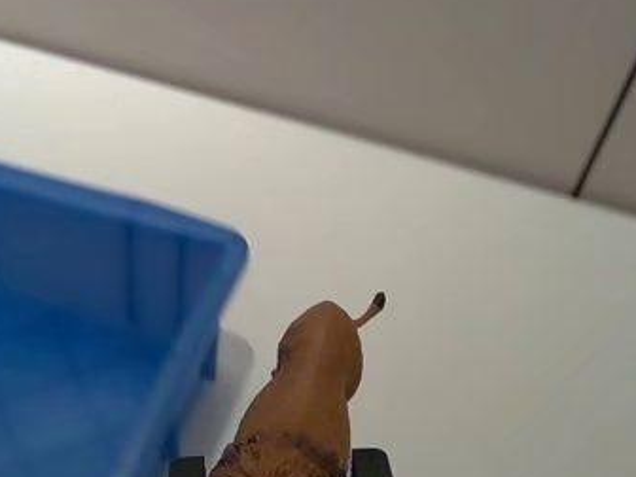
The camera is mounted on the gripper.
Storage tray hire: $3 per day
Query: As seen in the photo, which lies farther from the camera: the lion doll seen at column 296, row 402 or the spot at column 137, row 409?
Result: the spot at column 137, row 409
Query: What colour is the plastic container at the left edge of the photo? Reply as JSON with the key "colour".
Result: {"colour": "blue"}
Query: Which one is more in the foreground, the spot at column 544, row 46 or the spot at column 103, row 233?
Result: the spot at column 103, row 233
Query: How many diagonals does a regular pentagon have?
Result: A regular pentagon has five diagonals.
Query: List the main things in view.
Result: Bin, toy with a tail, white surface, gripper tips
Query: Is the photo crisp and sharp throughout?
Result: No, the image is somewhat soft and blurry.
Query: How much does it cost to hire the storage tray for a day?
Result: Hiring the storage tray costs $3 per day.
